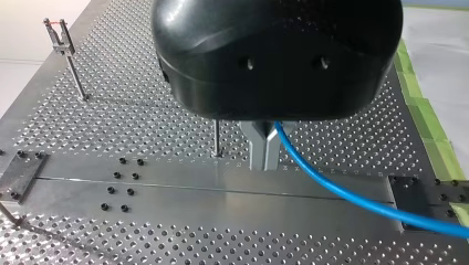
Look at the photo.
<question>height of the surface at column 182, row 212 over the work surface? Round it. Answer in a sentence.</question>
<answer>Its height is 0 cm.</answer>
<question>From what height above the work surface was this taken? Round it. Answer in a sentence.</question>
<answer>The camera is at 45 cm.</answer>
